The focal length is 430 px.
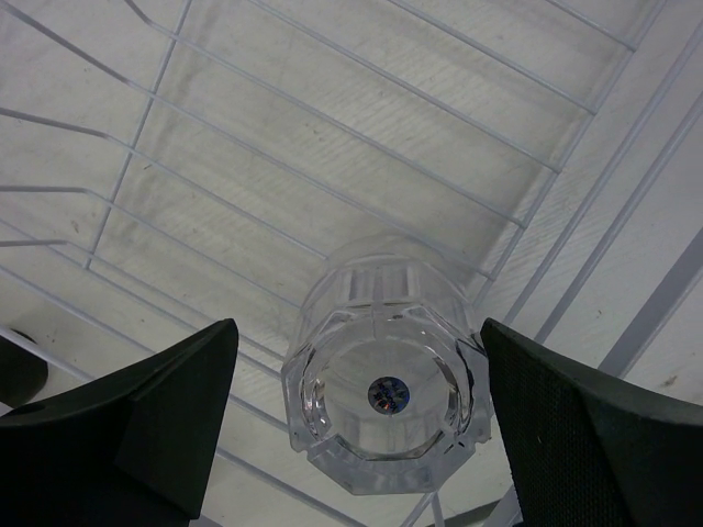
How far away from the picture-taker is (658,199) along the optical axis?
0.21 metres

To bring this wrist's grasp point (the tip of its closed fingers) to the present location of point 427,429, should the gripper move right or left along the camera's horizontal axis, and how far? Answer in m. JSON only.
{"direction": "right", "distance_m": 0.022}

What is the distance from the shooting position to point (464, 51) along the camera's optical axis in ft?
0.68

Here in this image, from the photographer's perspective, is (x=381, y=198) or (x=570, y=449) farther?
(x=381, y=198)

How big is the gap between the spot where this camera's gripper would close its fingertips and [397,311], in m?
0.03

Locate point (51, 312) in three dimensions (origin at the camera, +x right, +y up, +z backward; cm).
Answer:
(-19.4, -2.6, -26.7)

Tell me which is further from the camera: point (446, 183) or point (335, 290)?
point (446, 183)

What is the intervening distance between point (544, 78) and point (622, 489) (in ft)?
0.62

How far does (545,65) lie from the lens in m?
0.20

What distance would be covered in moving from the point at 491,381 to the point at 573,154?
5.23 inches

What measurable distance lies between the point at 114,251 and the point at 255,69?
133 mm

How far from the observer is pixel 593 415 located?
0.267 feet

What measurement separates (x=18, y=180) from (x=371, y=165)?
0.685 feet

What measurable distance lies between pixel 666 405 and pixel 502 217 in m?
0.15

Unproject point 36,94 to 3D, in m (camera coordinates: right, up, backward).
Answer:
(-0.181, 0.098, -0.238)

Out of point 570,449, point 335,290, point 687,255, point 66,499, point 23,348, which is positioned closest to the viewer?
point 66,499

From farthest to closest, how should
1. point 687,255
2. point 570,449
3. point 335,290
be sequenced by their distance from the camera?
point 687,255, point 335,290, point 570,449

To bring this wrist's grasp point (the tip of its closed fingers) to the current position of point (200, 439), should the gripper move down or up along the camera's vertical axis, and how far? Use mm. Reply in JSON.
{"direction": "down", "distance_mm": 31}

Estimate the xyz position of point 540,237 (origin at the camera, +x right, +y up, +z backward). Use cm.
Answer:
(9.3, 1.7, -22.2)

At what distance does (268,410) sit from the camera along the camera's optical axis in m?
0.26

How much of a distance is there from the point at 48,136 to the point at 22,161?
0.02 m

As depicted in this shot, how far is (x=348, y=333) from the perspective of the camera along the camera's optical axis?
12.6 centimetres

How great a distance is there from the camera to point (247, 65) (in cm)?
22.2

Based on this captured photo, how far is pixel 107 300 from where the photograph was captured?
26.0cm

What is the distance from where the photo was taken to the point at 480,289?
23.1 centimetres

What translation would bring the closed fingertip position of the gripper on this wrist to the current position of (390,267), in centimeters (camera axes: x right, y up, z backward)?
(1.2, 1.9, 0.1)
